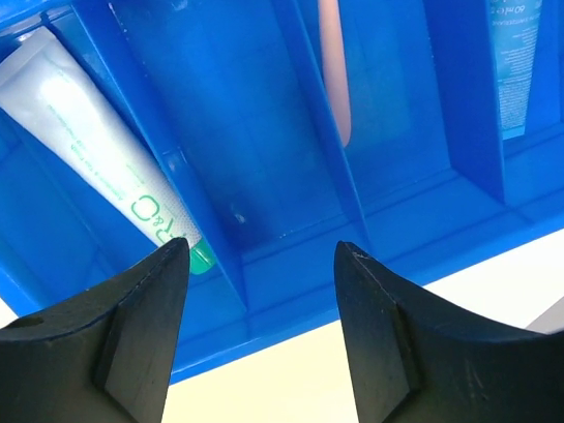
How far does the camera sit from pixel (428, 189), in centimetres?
Around 27.4cm

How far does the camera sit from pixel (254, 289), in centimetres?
Around 25.4cm

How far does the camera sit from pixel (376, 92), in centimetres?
Around 25.0cm

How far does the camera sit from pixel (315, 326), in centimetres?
Around 22.5cm

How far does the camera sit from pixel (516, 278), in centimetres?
Around 36.3cm

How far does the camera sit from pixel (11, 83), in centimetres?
Around 20.0cm

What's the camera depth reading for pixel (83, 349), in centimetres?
Around 6.3cm

